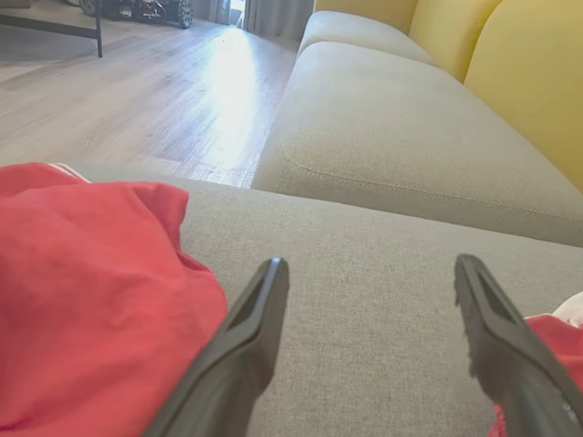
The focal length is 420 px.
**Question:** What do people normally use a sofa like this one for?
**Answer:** It is normally used for sitting or lounging on.

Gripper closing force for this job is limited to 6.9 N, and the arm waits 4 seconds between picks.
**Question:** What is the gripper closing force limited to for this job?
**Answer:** The gripper closing force is limited to 6.9 N.

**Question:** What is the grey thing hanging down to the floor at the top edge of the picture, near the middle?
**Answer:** It is a curtain.

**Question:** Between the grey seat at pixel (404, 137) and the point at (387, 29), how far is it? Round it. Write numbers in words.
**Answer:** One hundred eighty centimetres

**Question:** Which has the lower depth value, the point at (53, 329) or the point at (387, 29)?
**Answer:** The point at (53, 329)

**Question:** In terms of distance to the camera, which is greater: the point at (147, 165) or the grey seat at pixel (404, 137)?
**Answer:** The point at (147, 165)

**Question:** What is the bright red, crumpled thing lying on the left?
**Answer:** It is a piece of red cloth, possibly a garment.

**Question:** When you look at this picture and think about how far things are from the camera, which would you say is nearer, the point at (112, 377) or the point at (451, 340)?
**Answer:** The point at (112, 377)

